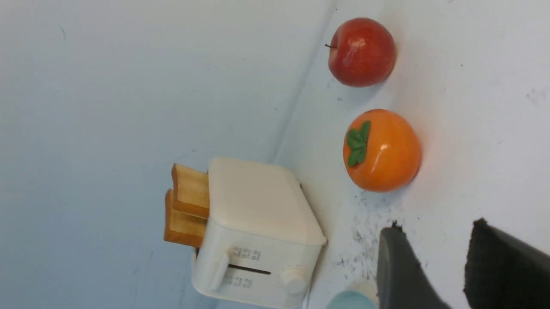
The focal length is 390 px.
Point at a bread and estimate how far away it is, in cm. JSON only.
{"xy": [187, 206], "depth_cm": 51.9}
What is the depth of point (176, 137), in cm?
79.7
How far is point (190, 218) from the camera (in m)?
0.54
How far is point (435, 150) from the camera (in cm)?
37.0
